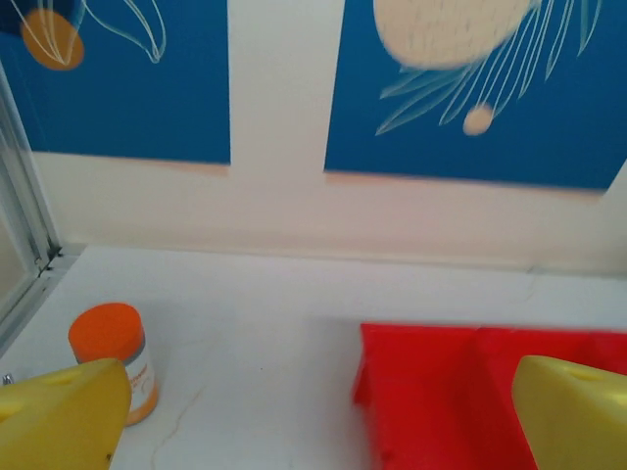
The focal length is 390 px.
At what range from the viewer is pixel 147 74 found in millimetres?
439

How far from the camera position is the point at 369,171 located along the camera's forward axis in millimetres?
523

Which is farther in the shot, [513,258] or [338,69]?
[513,258]

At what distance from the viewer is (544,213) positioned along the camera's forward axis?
0.574 metres

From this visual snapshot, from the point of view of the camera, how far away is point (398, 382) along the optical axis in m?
0.403

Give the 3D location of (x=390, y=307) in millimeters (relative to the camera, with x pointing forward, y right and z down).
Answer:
(505, 100, 96)

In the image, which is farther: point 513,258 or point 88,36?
point 513,258

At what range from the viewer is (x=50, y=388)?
0.075 metres

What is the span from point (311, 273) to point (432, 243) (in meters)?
0.199

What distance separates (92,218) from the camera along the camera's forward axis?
54.5 centimetres

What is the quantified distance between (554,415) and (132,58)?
1.612 ft

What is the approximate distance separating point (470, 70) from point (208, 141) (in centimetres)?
33.1

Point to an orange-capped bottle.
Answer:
(116, 352)

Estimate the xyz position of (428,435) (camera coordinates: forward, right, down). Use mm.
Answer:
(365, 109, 192)

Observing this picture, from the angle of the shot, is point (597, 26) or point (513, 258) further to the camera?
point (513, 258)

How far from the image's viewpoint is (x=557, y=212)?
57.3 cm

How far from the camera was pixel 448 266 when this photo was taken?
23.52 inches

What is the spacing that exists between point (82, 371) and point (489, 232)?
1.967 feet
